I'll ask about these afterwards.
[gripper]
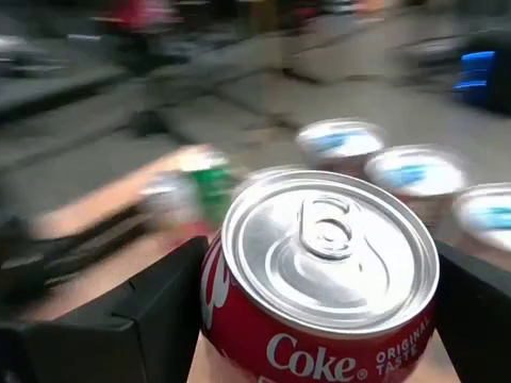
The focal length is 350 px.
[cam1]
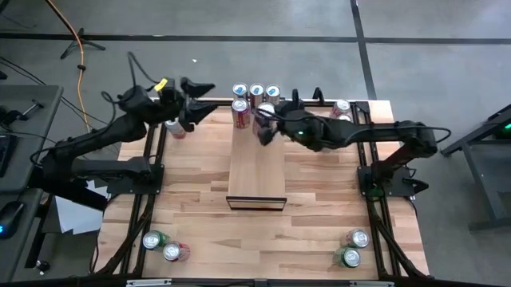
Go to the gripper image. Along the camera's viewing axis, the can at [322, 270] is 8.0 cm out.
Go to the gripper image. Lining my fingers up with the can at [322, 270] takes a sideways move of 0.3 cm to the left.
